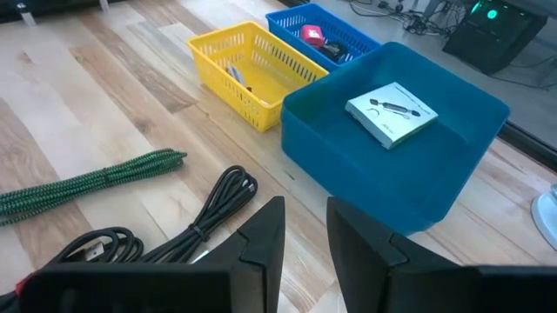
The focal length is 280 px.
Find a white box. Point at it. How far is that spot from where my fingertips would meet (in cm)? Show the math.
Where the fingertips would meet: at (307, 206), depth ≈ 10.9 cm
White box: at (393, 114), depth ≈ 38.5 cm
Forward = object depth - fingertip depth = 38.5 - 10.9 = 27.6 cm
Right of the fingertips ≈ 14.5 cm
Down from the fingertips ≈ -7.9 cm
Total distance = √(forward² + right² + down²) = √(27.6² + 14.5² + (-7.9)²) = 32.2 cm
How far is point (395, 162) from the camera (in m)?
0.360
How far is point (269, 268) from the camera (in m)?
0.063
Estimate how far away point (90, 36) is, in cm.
41.6
